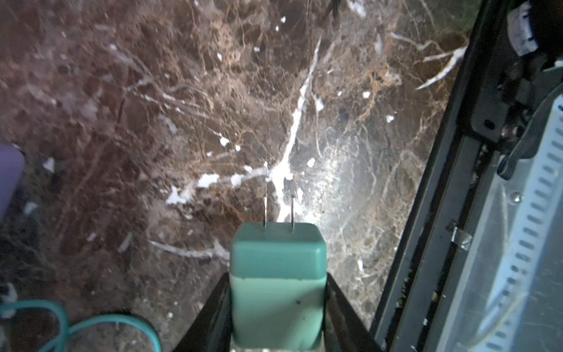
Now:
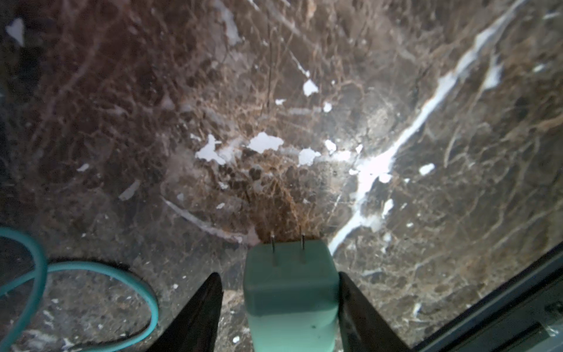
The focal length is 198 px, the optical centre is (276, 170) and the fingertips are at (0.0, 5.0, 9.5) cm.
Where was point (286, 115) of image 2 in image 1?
[215, 160]
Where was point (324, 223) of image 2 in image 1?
[264, 219]
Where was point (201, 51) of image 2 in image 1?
[157, 142]
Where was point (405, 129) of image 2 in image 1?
[287, 144]
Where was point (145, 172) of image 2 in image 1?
[134, 226]
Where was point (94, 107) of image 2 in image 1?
[97, 193]
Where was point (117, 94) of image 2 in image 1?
[111, 180]
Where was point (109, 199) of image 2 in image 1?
[111, 255]
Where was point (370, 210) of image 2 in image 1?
[290, 200]
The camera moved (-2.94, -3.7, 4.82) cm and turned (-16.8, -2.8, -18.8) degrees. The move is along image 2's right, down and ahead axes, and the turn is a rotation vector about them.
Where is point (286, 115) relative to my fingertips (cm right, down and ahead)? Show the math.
Same point in image 1: (215, 160)
Lens distortion: small
Without the rotation = (215, 160) rotated by (16.8, 2.8, 18.8) degrees = (238, 81)
Parallax in x = 238 - 286 = -48 px
Pixels from centre = 238 - 276 = -38 px
Depth = (focal length * move right - pixels from centre * move ahead) / parallax = (198 * (-2.94) - (-38) * 4.82) / (-48) = (-582.12 - (-183.16)) / (-48) = -398.96 / (-48) = 8.3 cm
Right of the camera = (x - centre x) * depth / focal length = (286 - 276) * 8.3 / 198 = 0.4 cm
Down from the camera = (y - centre y) * depth / focal length = (115 - 170) * 8.3 / 198 = -2.3 cm
Offset = (right, down, depth) - fingertips = (0.4, -2.3, 8.3) - (0.0, 5.0, 9.5) = (0.4, -7.3, -1.2) cm
Between the fingers? no
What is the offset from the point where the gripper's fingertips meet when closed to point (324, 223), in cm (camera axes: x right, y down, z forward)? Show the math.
Same point in image 1: (264, 219)
Lens distortion: small
Without the rotation = (264, 219) rotated by (16.8, 2.8, 18.8) degrees = (268, 156)
Parallax in y = 156 - 223 = -67 px
Pixels from centre = 156 - 170 = -14 px
Depth = (focal length * move down - pixels from centre * move ahead) / parallax = (198 * (-3.7) - (-14) * 4.82) / (-67) = (-732.6 - (-67.48)) / (-67) = -665.12 / (-67) = 9.9 cm
Right of the camera ≈ 2.4 cm
Down from the camera ≈ 2.5 cm
Offset = (right, down, depth) - fingertips = (2.4, 2.5, 9.9) - (0.0, 5.0, 9.5) = (2.4, -2.5, 0.4) cm
Between the fingers? no
